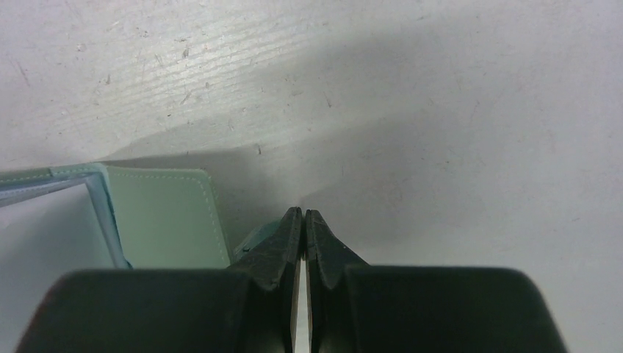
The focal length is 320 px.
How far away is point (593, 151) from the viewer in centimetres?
15.2

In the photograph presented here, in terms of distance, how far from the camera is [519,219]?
0.162 meters

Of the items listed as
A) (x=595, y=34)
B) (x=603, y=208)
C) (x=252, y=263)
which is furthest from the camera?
(x=603, y=208)

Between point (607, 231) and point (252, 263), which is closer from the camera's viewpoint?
point (252, 263)

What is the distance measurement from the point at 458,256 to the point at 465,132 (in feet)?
0.218

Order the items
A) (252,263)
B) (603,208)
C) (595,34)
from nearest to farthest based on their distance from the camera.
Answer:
1. (252,263)
2. (595,34)
3. (603,208)

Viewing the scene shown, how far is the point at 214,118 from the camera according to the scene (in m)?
0.144

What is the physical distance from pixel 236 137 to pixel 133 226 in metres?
0.061

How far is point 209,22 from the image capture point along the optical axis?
5.22 inches

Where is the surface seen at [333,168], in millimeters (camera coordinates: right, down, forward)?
(12, -4, 153)

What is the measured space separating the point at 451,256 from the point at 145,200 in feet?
0.497

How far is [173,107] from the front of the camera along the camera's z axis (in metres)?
0.143

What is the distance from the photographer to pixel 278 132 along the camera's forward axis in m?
0.147

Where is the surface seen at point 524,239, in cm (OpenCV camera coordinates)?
(11.3, 3.3, 16.6)

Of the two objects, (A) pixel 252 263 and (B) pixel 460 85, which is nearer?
(A) pixel 252 263

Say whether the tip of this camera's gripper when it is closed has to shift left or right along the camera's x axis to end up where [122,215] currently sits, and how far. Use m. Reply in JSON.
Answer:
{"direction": "left", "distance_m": 0.080}

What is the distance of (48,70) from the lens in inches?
5.39

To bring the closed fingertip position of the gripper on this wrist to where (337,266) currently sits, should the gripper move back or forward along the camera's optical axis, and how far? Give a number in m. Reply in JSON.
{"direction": "back", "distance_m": 0.069}

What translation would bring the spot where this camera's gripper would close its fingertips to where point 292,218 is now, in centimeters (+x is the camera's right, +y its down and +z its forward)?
(-0.3, -0.1, -2.3)

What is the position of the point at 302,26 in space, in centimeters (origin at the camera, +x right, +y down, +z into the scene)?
(-0.3, -6.3, 13.4)

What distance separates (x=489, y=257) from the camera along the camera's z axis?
16.9 centimetres

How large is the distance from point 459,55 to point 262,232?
4.79 inches

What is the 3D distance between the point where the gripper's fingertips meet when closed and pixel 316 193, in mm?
14

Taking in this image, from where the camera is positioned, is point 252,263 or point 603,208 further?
point 603,208

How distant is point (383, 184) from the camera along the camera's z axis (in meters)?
0.155

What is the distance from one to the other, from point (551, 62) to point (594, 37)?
0.063ft

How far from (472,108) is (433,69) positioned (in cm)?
2.6
